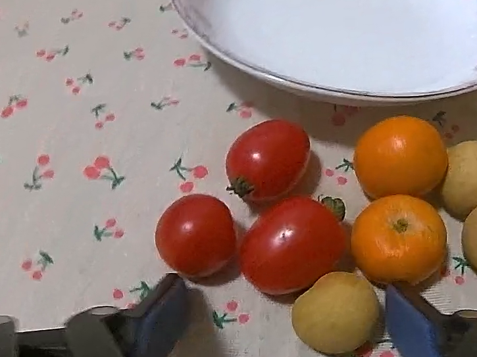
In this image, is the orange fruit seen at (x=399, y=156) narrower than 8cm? yep
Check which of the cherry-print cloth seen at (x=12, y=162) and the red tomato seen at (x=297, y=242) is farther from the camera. the cherry-print cloth
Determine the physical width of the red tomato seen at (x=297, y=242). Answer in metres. 0.04m
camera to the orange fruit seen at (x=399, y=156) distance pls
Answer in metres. 0.18m
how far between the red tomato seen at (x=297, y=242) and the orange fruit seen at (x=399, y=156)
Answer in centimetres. 5cm
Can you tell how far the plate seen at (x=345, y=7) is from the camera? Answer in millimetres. 272mm
